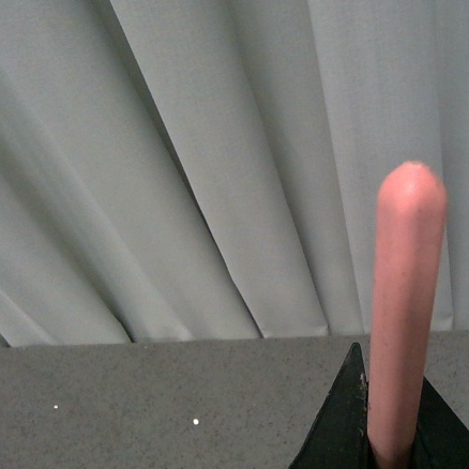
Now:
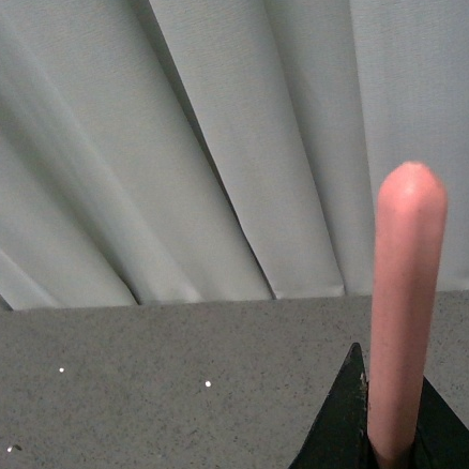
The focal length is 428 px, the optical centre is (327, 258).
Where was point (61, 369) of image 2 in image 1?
[55, 407]
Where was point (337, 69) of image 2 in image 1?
[314, 134]
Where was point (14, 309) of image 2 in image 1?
[12, 347]
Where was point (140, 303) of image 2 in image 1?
[134, 341]
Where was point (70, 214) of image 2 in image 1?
[69, 258]
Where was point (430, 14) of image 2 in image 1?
[392, 94]
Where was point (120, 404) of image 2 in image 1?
[111, 441]
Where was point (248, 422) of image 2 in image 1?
[233, 460]
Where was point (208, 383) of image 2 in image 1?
[196, 421]
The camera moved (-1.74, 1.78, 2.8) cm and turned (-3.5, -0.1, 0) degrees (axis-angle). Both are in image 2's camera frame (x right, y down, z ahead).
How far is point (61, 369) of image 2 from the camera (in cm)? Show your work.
Match in image 1: (55, 407)
Lens distortion: small
Corrected for the turn = (55, 407) rotated by (3.5, 0.1, 0) degrees = (61, 378)
Parallax in y = 378 - 369 = 9 px, too small to triangulate
Depth ≈ 49.2 cm
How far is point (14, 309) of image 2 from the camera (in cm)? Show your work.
Match in image 1: (12, 347)
Lens distortion: too large to triangulate
Depth ≈ 58.8 cm
